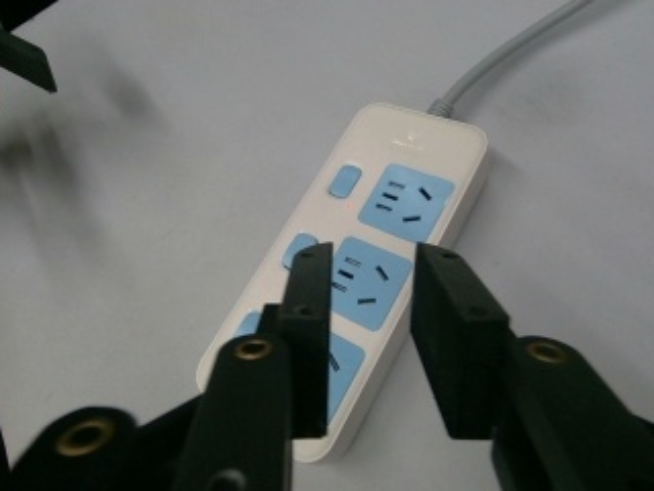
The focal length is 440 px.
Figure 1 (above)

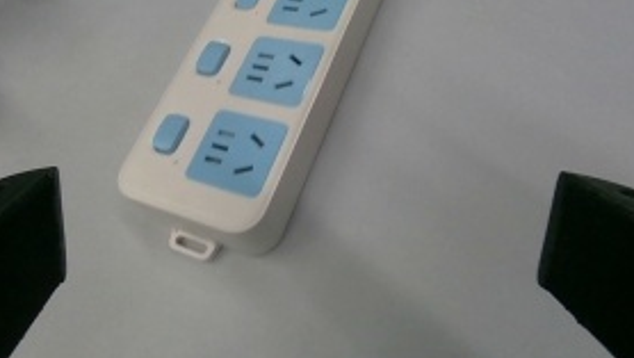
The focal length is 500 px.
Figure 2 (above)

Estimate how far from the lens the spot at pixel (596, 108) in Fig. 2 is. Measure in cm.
About 21.1 cm.
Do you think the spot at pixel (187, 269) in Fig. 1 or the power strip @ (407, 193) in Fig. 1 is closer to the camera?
The power strip @ (407, 193) in Fig. 1.
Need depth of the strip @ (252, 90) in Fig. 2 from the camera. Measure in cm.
About 20.9 cm.
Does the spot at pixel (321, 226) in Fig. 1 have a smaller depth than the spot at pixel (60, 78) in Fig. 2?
Yes.
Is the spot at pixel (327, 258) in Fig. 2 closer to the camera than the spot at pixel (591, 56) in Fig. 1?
Yes.
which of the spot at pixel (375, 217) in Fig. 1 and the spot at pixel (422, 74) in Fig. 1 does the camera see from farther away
The spot at pixel (422, 74) in Fig. 1.
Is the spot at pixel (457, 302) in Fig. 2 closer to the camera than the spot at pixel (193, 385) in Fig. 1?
Yes.
